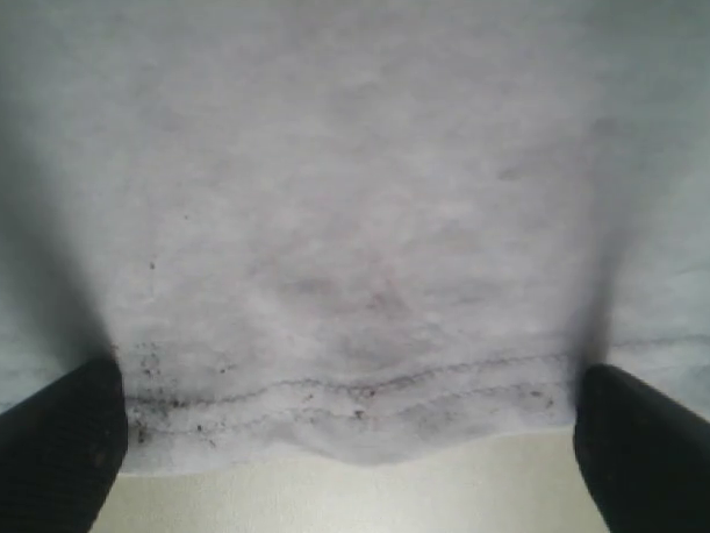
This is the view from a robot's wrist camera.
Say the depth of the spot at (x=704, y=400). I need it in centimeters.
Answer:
13.4 centimeters.
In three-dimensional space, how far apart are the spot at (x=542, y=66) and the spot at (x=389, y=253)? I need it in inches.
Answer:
1.7 inches.
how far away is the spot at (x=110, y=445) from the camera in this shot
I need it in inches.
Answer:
4.5 inches.
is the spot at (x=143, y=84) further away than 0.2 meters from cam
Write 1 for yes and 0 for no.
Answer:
0
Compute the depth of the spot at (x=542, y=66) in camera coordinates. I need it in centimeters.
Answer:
9.8 centimeters.
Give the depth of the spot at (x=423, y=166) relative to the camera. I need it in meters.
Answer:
0.105 meters.
